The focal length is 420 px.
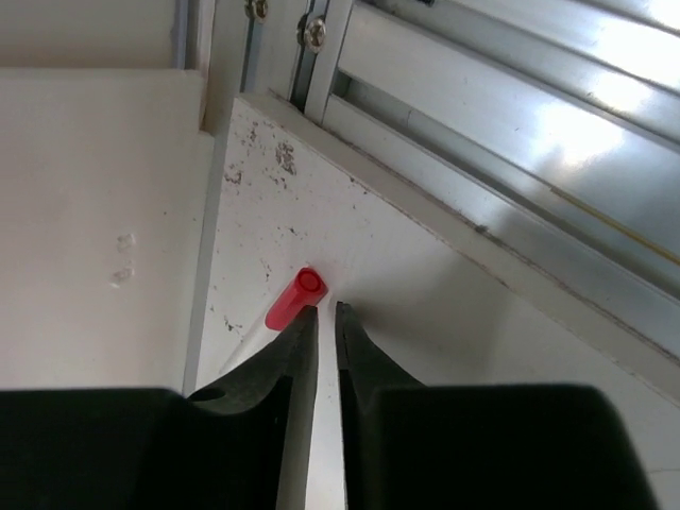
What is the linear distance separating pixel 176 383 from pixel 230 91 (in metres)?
0.22

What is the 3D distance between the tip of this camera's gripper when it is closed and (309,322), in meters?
0.009

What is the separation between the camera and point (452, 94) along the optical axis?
0.395 feet

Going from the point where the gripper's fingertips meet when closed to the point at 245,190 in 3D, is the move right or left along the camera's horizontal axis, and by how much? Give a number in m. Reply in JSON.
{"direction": "left", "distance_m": 0.034}

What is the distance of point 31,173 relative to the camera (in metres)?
0.15

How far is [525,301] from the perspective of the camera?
10.9cm

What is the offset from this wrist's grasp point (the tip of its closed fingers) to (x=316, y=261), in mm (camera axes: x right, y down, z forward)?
(-4, -18, 8)

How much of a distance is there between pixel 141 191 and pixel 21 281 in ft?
0.20

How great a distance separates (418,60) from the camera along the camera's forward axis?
12.4cm

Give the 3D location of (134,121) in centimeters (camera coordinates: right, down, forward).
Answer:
(-8.3, -5.4, 16.6)

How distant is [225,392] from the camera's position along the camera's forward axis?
3.08 inches

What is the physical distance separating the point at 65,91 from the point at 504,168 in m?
0.15

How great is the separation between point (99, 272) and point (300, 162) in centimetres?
12.3

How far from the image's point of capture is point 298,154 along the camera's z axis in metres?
0.14

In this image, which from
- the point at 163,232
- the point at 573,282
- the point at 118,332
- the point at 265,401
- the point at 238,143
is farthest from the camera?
the point at 118,332

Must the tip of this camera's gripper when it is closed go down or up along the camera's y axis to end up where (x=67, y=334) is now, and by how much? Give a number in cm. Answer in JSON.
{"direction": "down", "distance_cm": 1.9}

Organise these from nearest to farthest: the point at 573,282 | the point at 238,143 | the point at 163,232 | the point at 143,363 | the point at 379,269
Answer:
the point at 573,282 → the point at 379,269 → the point at 238,143 → the point at 163,232 → the point at 143,363

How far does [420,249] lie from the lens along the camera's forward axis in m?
0.12

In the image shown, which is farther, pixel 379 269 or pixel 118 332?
pixel 118 332

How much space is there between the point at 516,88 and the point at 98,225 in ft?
0.57

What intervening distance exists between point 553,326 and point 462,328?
0.03 m

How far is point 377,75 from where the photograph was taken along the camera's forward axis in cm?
13.4

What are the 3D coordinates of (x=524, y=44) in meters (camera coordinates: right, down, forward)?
(0.046, -0.054, 0.105)

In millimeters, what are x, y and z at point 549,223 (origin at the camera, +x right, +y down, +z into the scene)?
(57, -9, 114)

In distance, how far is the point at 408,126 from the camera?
5.30 inches

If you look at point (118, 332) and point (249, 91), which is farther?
point (118, 332)

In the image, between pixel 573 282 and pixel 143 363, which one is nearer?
pixel 573 282
